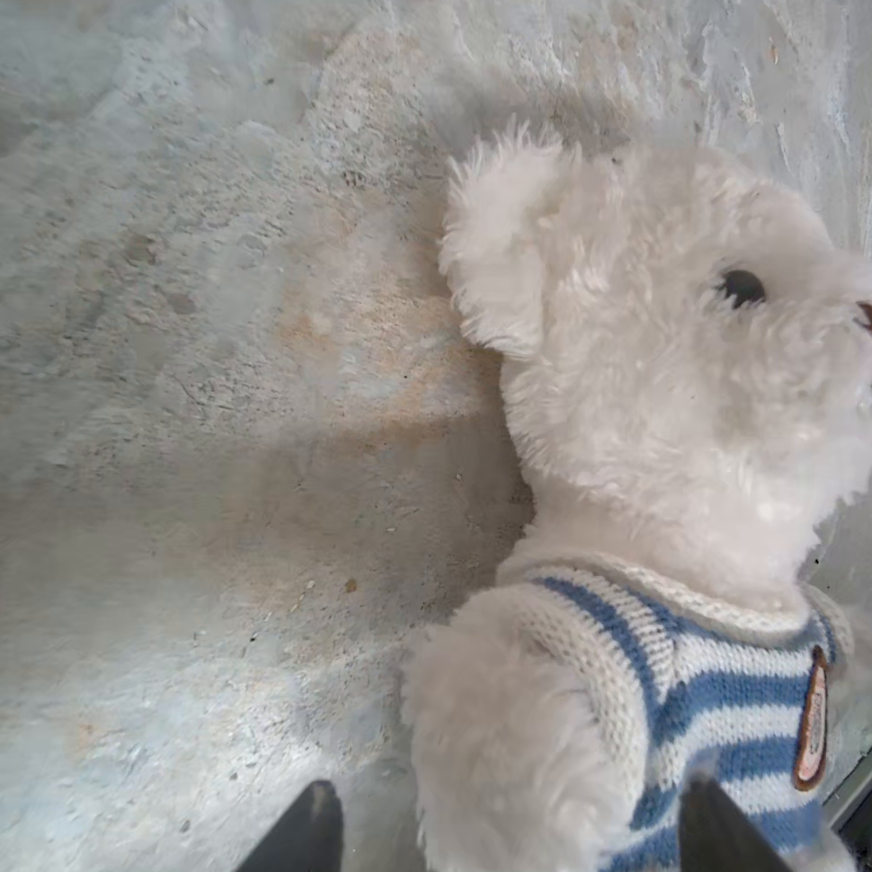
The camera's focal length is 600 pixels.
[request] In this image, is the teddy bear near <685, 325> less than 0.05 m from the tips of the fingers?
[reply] no
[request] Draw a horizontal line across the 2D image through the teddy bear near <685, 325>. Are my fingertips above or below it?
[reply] below
